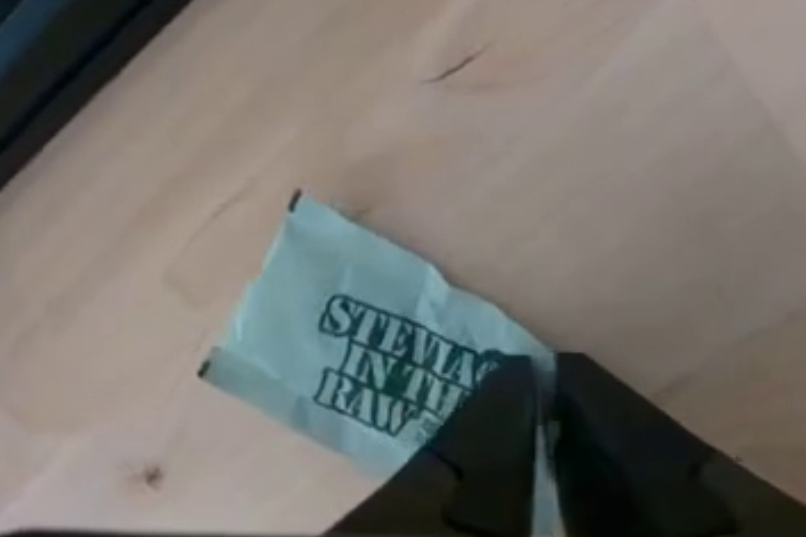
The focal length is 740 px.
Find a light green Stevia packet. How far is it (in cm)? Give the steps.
Pixel: (360, 347)
Edges: (334, 450), (436, 269)
Apparent size = √((436 - 334)² + (450 - 269)²) = 208 px
True size ≈ 3.0 cm
Distance from the camera = focal length × true size / apparent size = 740 × 3.0 / 208 = 10.7 cm
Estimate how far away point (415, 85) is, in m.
0.10
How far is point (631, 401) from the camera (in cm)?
8.7
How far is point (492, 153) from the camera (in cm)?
10.0
